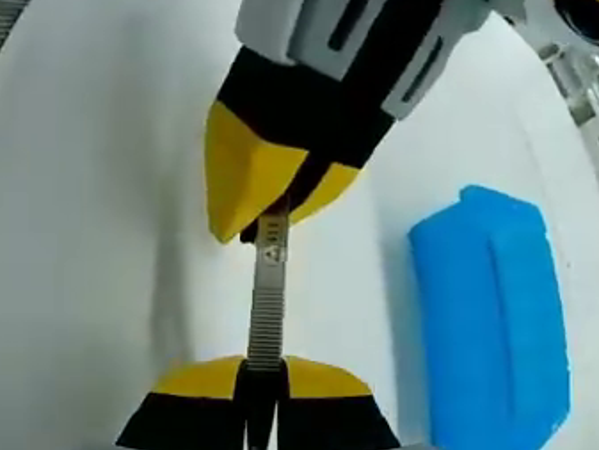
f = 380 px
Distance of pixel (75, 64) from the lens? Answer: approximately 14.6 cm
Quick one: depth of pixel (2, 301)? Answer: approximately 10.4 cm
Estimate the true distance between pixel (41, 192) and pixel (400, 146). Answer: approximately 23.1 cm
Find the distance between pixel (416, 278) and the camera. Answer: approximately 22.8 cm
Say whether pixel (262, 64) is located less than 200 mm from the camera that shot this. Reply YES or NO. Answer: YES
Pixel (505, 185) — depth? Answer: approximately 35.8 cm
